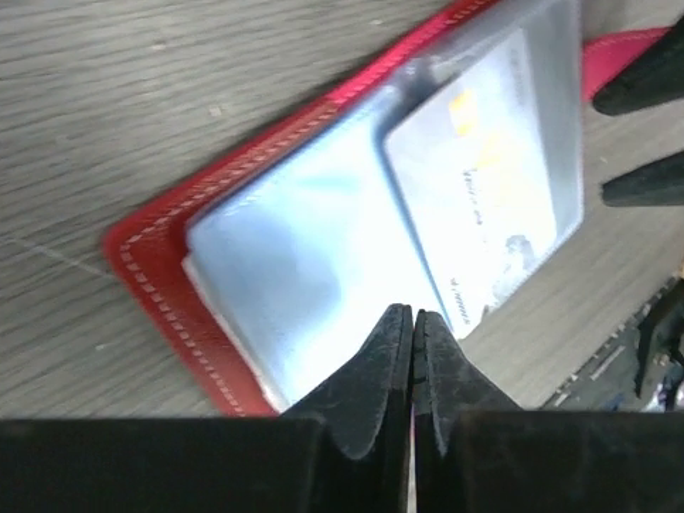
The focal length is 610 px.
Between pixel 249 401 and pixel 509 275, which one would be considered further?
pixel 509 275

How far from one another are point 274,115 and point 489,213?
77 mm

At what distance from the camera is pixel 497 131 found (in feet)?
0.558

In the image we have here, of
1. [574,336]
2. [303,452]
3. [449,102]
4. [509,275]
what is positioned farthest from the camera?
[574,336]

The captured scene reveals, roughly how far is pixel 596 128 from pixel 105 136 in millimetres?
192

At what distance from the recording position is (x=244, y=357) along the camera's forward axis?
15.2 centimetres

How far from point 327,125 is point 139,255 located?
0.050 metres

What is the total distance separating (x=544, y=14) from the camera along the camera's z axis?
0.543ft

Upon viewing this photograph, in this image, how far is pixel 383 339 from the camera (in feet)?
0.381

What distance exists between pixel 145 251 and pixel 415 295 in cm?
8.1

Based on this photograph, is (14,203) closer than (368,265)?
Yes

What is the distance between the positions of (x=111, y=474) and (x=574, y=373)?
0.322m

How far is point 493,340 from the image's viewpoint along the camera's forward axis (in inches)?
9.58

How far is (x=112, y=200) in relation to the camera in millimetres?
121

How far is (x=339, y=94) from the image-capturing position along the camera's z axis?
0.464ft

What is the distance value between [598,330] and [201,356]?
0.246 metres

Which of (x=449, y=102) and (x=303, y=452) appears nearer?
(x=303, y=452)

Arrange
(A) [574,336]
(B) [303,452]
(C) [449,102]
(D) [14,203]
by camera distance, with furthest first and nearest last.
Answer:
(A) [574,336] > (C) [449,102] > (D) [14,203] > (B) [303,452]

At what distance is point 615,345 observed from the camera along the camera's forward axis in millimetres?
347

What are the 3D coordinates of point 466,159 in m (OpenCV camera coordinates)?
(0.035, -0.027, 0.168)

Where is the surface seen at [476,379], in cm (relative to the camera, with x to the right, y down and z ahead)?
(2.1, 1.9, 9.4)

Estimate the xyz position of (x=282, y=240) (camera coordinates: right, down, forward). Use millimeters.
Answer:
(-13, -4, 141)

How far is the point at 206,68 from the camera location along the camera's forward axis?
0.123 metres
